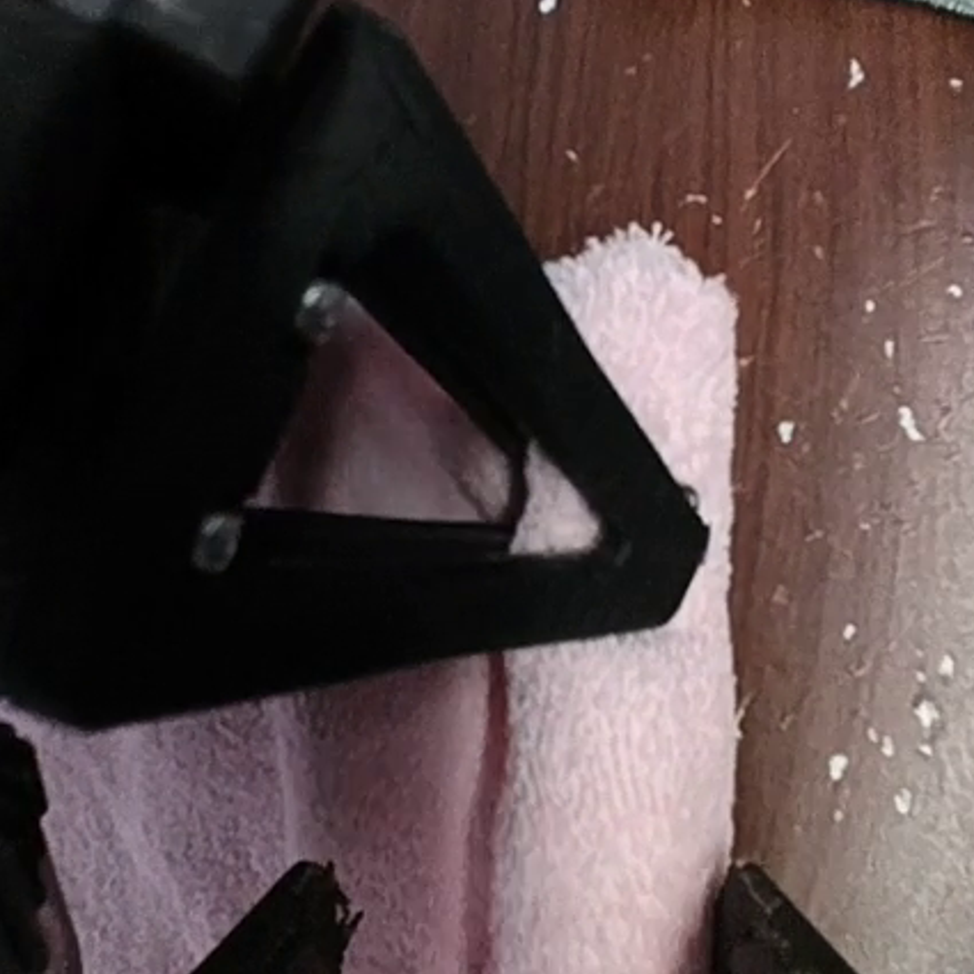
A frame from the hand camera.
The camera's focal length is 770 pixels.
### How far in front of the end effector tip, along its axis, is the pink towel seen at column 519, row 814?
1.4 cm

